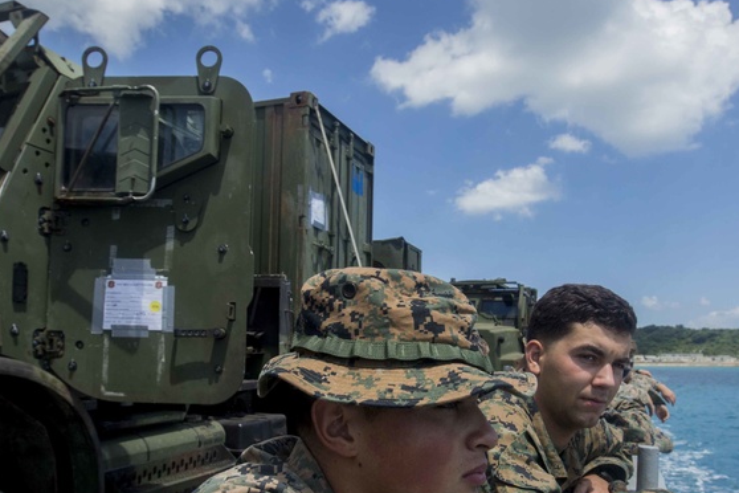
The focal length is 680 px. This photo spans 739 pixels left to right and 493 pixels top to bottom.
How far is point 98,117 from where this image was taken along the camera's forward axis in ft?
13.4

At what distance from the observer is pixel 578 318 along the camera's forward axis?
9.80 feet

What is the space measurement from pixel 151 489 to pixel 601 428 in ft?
8.13

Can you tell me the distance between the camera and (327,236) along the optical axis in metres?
6.12

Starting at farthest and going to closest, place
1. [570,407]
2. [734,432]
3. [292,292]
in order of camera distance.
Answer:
1. [734,432]
2. [292,292]
3. [570,407]

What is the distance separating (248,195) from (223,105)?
57 centimetres

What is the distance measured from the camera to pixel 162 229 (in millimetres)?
4214

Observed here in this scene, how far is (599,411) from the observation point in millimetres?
2833

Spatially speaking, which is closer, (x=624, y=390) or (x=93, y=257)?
(x=93, y=257)

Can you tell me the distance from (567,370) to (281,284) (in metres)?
2.84

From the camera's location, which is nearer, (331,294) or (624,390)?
(331,294)

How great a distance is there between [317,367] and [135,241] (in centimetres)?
305

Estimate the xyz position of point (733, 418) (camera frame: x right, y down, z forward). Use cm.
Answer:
(1410, 664, 2530)

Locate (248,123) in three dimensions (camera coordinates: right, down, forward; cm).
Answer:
(-75, -75, 443)

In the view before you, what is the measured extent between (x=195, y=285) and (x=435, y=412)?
310cm

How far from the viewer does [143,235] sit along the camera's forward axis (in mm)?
4164

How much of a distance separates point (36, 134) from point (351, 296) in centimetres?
316

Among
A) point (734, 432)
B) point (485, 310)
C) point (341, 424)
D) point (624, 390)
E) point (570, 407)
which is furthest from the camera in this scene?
point (734, 432)

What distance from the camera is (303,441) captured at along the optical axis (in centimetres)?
145

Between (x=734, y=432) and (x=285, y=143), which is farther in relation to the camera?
(x=734, y=432)

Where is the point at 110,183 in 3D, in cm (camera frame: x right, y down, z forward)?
(-145, -34, 397)

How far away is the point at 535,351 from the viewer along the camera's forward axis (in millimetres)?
3127

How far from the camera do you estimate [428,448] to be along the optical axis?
4.40 ft
